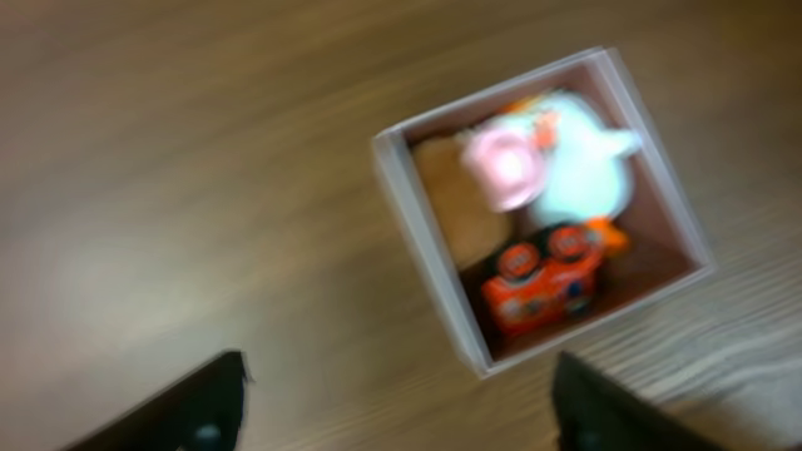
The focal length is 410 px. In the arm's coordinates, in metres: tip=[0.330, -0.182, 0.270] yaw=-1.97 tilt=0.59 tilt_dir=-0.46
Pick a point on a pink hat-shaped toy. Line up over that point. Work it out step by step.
Pink hat-shaped toy: pixel (503, 158)
Where the gripper would land: (387, 305)
Offset right in the image: about 0.091 m
Offset up in the image: about 0.120 m
Image right, in the arm's axes = (cos(yaw), sin(yaw)) = (cos(-1.97), sin(-1.97)) = (-0.389, -0.921)
Image up, in the arm's axes = (-sin(yaw), cos(yaw)) = (0.921, -0.389)
Move = offset right * image right + offset up * image up = 0.091 * (-0.389, -0.921) + 0.120 * (0.921, -0.389) = (0.075, -0.130) m
New position = tip + move = (0.330, -0.182) + (0.075, -0.130) = (0.405, -0.312) m
Length of the move = sqrt(0.075^2 + (-0.130)^2) = 0.150 m
Lined up already (within 0.02 m)? 0.150 >= 0.02, so no
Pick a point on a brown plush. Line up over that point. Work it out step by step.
Brown plush: pixel (474, 227)
Where the gripper would land: (387, 305)
Offset right in the image: about 0.065 m
Offset up in the image: about 0.063 m
Image right, in the arm's axes = (cos(yaw), sin(yaw)) = (cos(-1.97), sin(-1.97)) = (-0.389, -0.921)
Image up, in the arm's axes = (-sin(yaw), cos(yaw)) = (0.921, -0.389)
Move = offset right * image right + offset up * image up = 0.065 * (-0.389, -0.921) + 0.063 * (0.921, -0.389) = (0.033, -0.084) m
New position = tip + move = (0.330, -0.182) + (0.033, -0.084) = (0.363, -0.266) m
Length of the move = sqrt(0.033^2 + (-0.084)^2) = 0.090 m
Lined up already (within 0.02 m)? 0.090 >= 0.02, so no
